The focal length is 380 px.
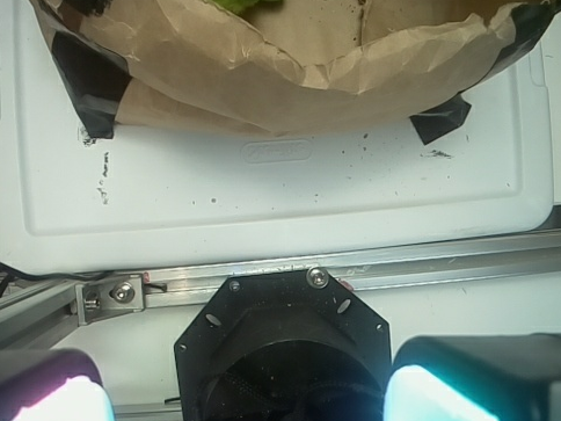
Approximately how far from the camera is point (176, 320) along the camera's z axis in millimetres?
289

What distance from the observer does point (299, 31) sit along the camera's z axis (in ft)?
0.849

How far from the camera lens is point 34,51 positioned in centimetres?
26.2

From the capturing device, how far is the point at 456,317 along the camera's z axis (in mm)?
304

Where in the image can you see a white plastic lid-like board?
(264, 187)

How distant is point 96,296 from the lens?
269 millimetres

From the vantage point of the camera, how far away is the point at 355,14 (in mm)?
261

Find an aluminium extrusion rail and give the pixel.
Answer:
(438, 262)

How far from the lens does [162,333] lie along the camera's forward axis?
0.947 ft

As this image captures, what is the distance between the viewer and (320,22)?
0.852 feet

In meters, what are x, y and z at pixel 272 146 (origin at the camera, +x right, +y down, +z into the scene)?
(-0.005, -0.045, 0.276)
